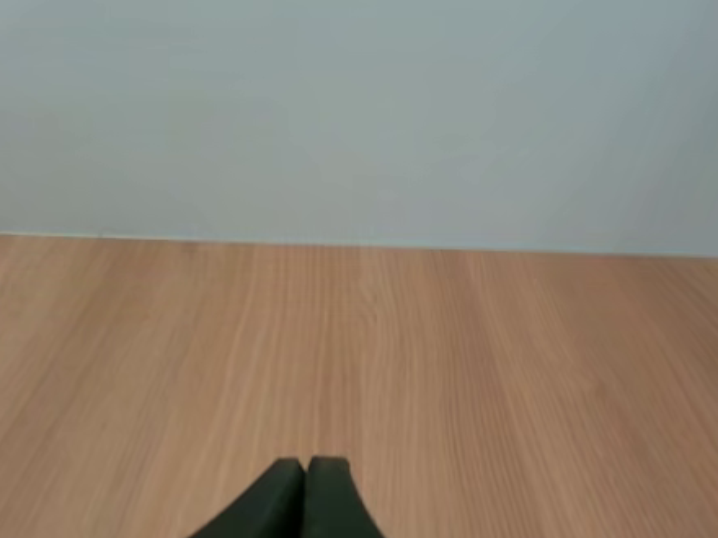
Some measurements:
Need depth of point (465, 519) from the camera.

About 28.5 cm

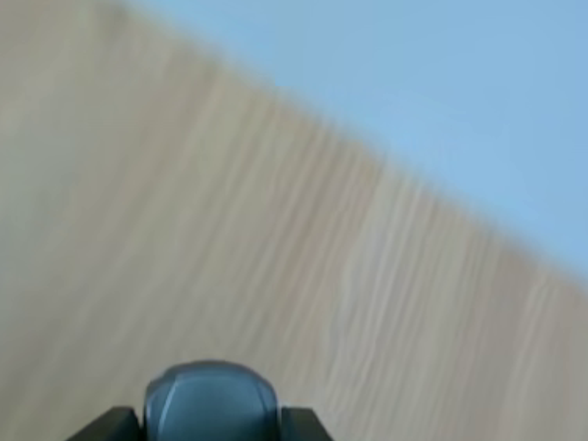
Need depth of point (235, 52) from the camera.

About 24.7 cm

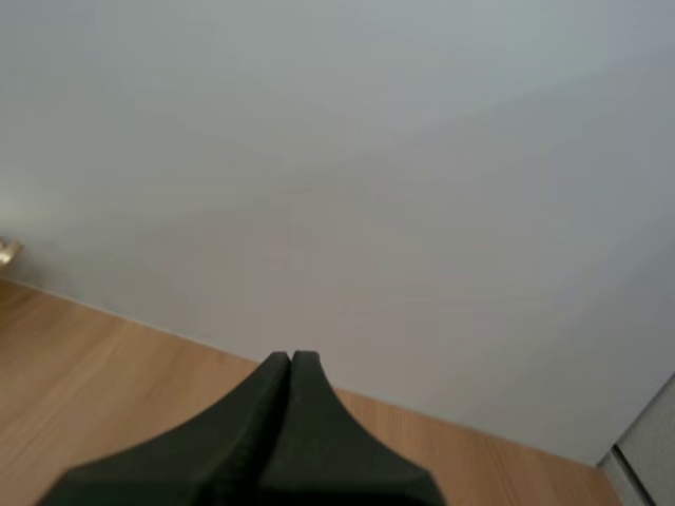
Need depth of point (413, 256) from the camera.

About 46.0 cm

